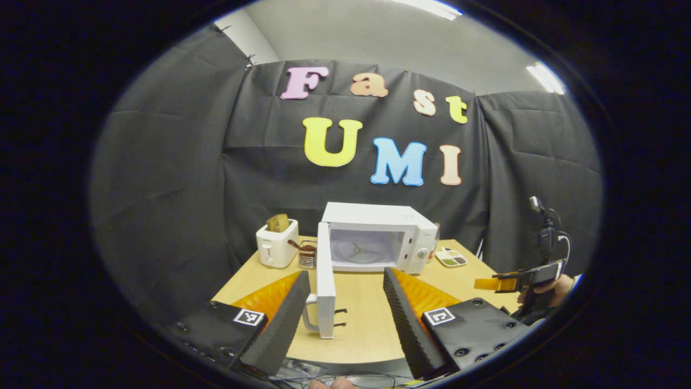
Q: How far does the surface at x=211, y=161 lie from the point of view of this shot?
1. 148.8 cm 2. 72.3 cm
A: 2. 72.3 cm
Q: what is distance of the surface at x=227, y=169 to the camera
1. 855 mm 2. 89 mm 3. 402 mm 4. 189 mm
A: 1. 855 mm
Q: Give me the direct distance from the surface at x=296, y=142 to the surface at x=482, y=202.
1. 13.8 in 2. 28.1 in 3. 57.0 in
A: 3. 57.0 in
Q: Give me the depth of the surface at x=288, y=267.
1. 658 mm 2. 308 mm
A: 1. 658 mm
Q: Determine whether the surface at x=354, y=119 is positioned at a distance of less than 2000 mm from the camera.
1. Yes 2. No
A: 1. Yes
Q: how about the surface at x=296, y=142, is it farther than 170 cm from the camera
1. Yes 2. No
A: 2. No
